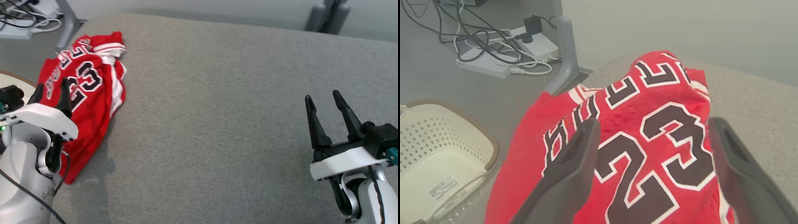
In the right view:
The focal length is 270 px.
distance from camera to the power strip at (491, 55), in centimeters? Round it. 101 cm.
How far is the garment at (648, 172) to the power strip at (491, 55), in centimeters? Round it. 95 cm.
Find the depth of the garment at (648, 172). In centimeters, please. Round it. 17 cm.
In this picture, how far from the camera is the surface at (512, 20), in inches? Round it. 50 in.
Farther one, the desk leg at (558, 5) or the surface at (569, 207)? The desk leg at (558, 5).
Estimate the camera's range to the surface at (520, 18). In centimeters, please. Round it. 127 cm.
